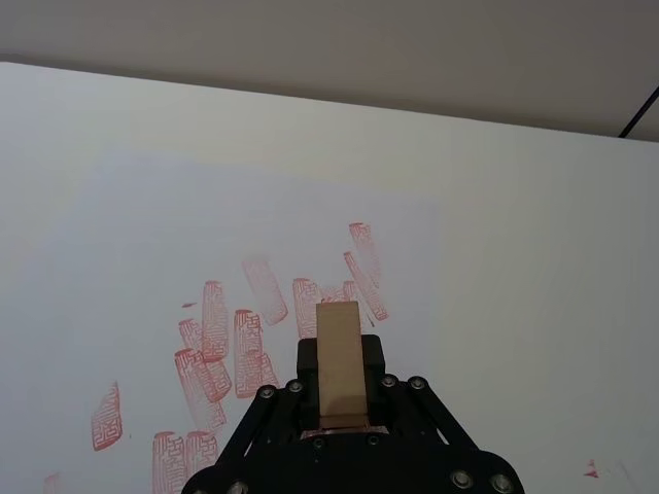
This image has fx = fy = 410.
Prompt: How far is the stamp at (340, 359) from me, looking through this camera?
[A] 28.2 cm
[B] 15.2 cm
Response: B

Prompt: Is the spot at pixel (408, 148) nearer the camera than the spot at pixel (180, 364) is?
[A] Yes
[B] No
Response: B

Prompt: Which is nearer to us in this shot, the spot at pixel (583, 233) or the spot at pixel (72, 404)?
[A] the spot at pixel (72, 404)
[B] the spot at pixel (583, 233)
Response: A

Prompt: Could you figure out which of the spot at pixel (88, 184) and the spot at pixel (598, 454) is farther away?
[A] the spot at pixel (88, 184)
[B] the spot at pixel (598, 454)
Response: A

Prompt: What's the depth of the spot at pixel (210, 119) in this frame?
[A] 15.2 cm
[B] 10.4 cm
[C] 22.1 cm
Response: C

